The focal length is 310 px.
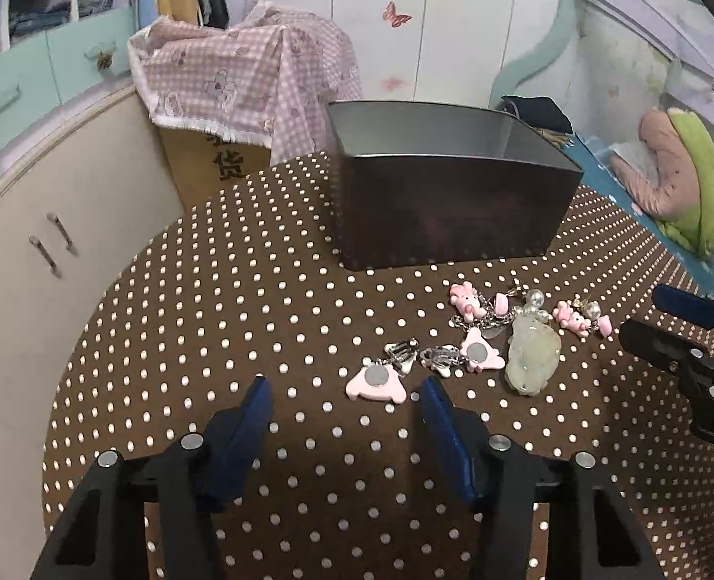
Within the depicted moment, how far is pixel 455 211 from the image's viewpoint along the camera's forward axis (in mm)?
148

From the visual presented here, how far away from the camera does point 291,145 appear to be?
674mm

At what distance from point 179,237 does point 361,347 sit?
15.0 cm

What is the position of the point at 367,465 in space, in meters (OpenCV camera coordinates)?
(0.004, 0.067, 0.105)

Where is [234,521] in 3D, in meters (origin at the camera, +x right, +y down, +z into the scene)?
(-0.046, 0.087, 0.086)

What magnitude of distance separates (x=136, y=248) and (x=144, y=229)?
0.068 m

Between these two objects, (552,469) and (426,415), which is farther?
(426,415)

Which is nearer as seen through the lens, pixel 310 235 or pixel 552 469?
pixel 552 469

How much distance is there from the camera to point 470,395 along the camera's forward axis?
0.125 metres

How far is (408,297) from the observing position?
0.159 meters

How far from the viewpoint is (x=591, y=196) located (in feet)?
0.844

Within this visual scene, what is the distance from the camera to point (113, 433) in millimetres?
101

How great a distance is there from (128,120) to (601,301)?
1.000 m

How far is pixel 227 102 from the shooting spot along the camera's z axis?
0.617m

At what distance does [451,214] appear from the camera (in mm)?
148

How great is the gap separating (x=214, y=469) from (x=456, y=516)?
0.293 feet

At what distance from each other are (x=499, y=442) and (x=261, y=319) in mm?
119

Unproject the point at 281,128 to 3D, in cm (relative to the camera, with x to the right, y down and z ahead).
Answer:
(-17.2, -37.7, 63.4)

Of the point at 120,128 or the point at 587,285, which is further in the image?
the point at 120,128

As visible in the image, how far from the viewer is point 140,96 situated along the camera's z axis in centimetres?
57.9

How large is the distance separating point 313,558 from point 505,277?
17.4cm

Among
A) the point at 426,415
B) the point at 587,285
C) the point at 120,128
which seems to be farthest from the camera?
the point at 120,128

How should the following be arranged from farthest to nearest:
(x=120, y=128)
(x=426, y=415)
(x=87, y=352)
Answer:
1. (x=120, y=128)
2. (x=87, y=352)
3. (x=426, y=415)
